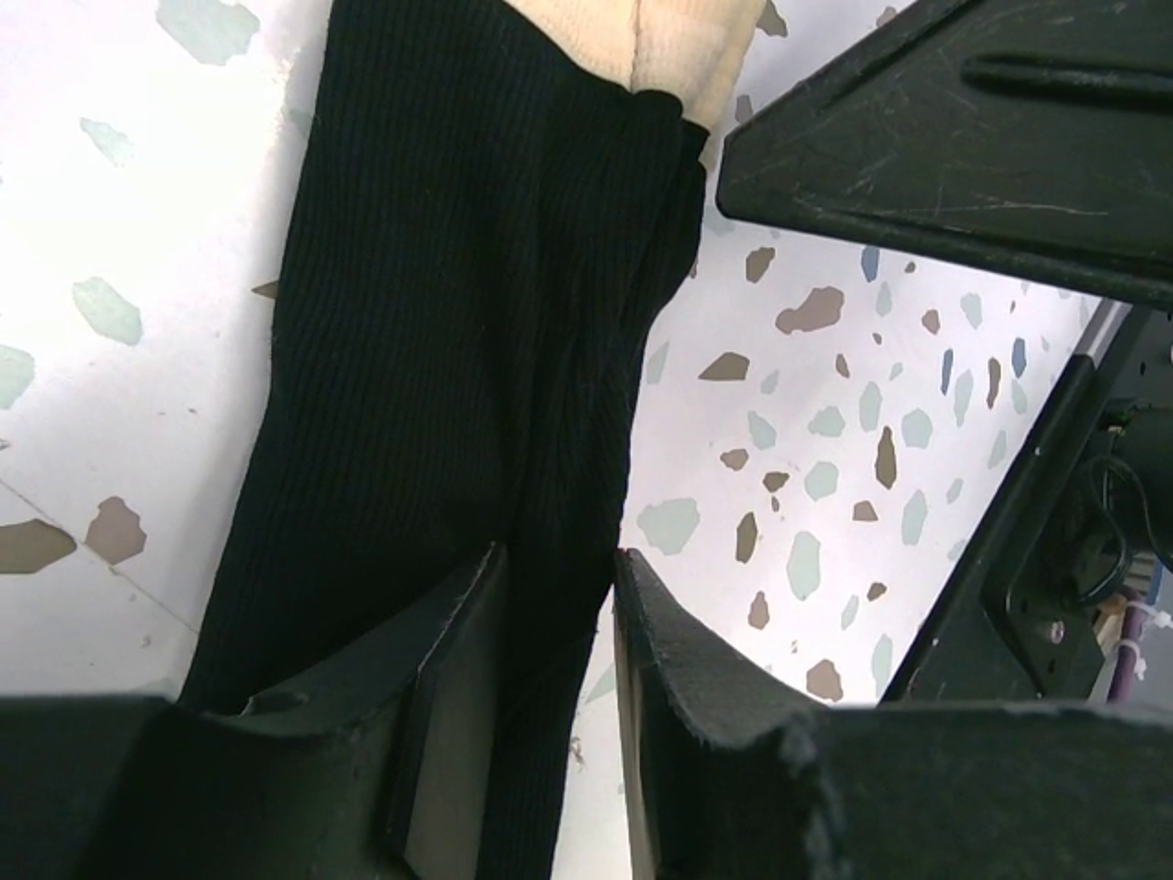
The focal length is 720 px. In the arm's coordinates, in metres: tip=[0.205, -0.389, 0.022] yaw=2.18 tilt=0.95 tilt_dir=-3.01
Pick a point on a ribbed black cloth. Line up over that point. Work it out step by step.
Ribbed black cloth: pixel (495, 230)
Where the gripper would land: (544, 559)
Offset right in the picture ≈ -0.014 m
Offset up in the picture ≈ 0.066 m
Picture right, in the arm's axes = (cos(yaw), sin(yaw)) = (cos(2.18), sin(2.18)) = (-0.572, 0.820)
Picture up, in the arm's axes = (-sin(yaw), cos(yaw)) = (-0.820, -0.572)
Move = offset right · picture right + offset up · picture up = -0.014 · (-0.572, 0.820) + 0.066 · (-0.820, -0.572) = (-0.046, -0.049) m
Target = tip + move = (0.205, -0.389) + (-0.046, -0.049) = (0.159, -0.438) m
Distance to move = √((-0.046)² + (-0.049)²) = 0.067 m
Lined up before the move (within 0.02 m)? 0.067 ≥ 0.02, so no
